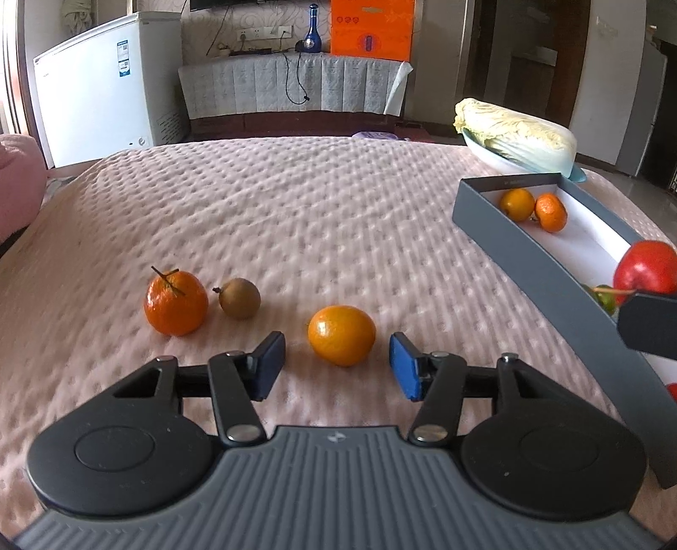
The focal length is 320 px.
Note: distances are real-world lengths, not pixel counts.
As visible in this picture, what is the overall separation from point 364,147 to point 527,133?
0.756ft

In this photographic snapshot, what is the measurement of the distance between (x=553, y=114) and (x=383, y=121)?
5.530ft

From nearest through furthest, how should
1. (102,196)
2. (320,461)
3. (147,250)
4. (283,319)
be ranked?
(320,461), (283,319), (147,250), (102,196)

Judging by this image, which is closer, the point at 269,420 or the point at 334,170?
the point at 269,420

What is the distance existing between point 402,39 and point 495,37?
2.11 m

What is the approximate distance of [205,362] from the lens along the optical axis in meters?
0.16

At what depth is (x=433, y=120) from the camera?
6.286 feet

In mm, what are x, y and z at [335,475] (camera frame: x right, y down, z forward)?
(0, 37, 46)

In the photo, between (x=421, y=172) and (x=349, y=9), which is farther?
(x=349, y=9)

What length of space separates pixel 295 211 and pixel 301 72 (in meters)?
1.44

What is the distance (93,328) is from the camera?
16.2 cm

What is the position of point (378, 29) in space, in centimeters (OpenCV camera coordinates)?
(19.8, -115.6, 122.2)

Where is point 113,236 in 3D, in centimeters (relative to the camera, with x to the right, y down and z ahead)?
(-20.6, -2.6, 23.5)

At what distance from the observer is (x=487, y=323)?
186 millimetres

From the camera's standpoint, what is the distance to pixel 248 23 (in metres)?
1.47

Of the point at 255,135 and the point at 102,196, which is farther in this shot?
the point at 255,135

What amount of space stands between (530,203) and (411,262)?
14.8cm

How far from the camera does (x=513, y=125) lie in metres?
0.36

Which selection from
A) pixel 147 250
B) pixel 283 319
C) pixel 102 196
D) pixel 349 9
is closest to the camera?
pixel 283 319

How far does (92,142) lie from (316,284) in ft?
6.13

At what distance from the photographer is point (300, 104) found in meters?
1.48

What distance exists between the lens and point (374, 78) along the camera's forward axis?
1394 mm

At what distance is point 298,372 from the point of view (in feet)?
0.52
